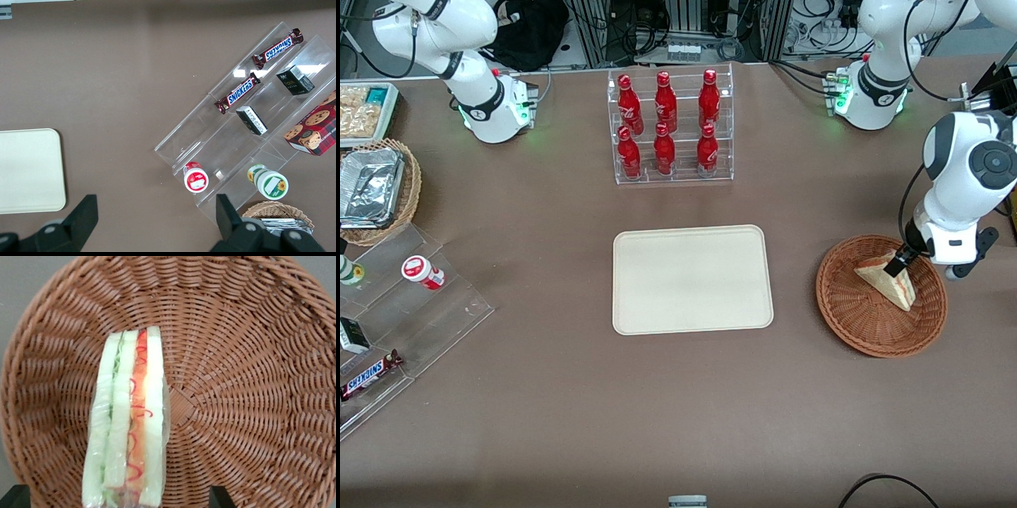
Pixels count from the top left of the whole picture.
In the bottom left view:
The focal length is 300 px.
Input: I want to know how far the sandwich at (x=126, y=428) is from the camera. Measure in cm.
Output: 19.3 centimeters
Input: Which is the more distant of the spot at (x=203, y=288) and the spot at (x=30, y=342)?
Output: The spot at (x=203, y=288)
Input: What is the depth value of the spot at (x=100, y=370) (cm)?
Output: 22.8 centimeters
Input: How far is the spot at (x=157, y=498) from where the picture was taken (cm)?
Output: 17.8 centimeters
